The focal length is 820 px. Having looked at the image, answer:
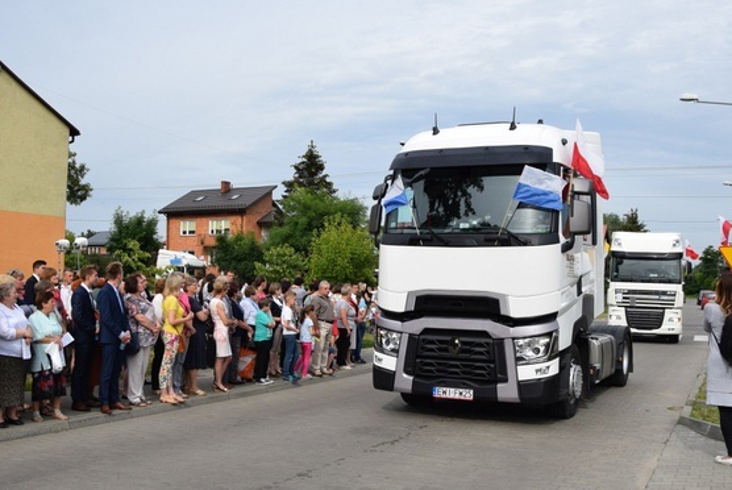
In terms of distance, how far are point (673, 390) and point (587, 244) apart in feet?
15.3

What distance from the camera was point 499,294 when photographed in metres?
10.4

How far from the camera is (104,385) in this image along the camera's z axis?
1127 centimetres

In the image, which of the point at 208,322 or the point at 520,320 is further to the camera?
the point at 208,322

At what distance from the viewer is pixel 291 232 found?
227 ft

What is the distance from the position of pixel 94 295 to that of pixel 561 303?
24.2 feet

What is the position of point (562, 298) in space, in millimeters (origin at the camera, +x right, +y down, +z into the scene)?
(2565, 696, 10760)

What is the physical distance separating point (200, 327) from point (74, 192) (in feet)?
157

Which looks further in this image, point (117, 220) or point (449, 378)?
point (117, 220)

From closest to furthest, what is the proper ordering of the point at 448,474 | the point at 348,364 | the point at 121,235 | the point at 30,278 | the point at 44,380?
the point at 448,474 → the point at 44,380 → the point at 30,278 → the point at 348,364 → the point at 121,235

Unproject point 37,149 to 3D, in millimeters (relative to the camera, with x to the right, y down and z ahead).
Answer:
(-14483, -4207, 36122)

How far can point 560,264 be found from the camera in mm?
10680

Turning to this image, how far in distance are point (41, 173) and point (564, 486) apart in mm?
33381

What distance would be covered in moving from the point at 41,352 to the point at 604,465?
6904mm

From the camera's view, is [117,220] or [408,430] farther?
[117,220]

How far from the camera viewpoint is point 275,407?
12692 mm

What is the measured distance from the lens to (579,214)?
36.5 ft

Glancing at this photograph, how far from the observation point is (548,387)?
1051cm

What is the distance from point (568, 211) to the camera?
36.2 ft

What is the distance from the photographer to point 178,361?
12997mm

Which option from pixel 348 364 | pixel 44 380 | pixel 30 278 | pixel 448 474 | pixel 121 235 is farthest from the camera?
pixel 121 235

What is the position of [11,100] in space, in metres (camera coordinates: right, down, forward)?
(-15.13, -6.15, 34.95)

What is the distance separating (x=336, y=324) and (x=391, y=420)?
745cm
